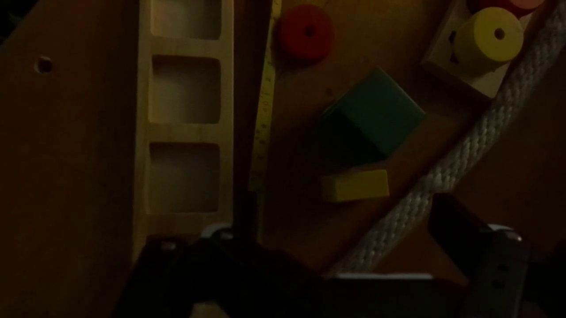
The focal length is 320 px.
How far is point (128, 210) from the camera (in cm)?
18.8
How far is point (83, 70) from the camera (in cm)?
19.1
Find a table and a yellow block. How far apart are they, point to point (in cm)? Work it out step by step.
Table: at (84, 132), depth: about 18.8 cm
Yellow block: at (356, 185), depth: about 18.3 cm
Offset in the image plane: about 15.9 cm
Depth offset = 18.8 - 18.3 = 0.5 cm
Straight-line distance = sqrt(offset in the image plane^2 + depth offset^2) = sqrt(15.9^2 + 0.5^2) = 15.9 cm
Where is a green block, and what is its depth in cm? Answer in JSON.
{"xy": [375, 115], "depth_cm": 15.1}
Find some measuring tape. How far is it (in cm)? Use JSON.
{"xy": [262, 110], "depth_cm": 20.2}
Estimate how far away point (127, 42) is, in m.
0.196
